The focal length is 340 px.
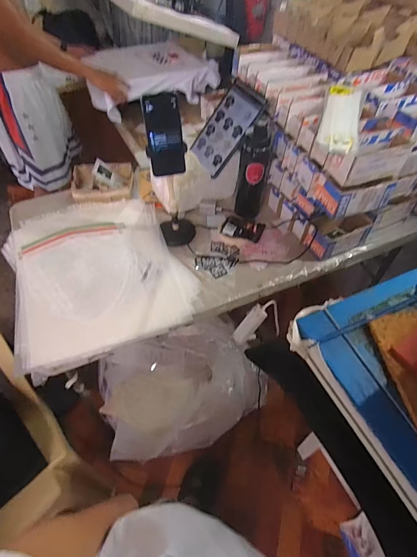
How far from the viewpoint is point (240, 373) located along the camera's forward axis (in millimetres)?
1043

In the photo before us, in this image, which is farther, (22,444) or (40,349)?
(22,444)

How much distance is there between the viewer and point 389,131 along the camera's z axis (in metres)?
0.761

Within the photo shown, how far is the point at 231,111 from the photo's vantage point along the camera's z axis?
994 mm

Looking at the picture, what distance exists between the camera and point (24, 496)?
85.9 centimetres

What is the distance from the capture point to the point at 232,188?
1.119 m

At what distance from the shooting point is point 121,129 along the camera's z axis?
1464 mm

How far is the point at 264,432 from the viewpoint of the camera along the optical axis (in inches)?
54.46

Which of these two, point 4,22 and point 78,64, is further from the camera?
point 78,64

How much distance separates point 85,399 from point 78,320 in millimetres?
656

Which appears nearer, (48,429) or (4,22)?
(48,429)

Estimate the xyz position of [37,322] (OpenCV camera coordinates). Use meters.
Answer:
(-0.394, 0.102, 0.790)

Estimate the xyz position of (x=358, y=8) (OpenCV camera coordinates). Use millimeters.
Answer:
(459, -826, 1050)

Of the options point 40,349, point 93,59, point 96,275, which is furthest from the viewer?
point 93,59

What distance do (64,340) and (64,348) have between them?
1.8 centimetres

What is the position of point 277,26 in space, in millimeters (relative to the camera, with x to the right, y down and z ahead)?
(233, -845, 1150)

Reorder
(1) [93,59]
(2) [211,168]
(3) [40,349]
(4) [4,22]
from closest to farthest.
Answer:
(3) [40,349], (2) [211,168], (4) [4,22], (1) [93,59]

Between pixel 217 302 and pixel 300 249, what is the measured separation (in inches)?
11.70

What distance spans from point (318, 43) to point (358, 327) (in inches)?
35.61

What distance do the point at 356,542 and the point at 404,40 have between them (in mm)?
1389

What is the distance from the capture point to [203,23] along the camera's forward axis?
1477 mm

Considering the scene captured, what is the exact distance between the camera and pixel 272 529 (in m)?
1.243

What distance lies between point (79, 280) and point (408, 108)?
96.0cm
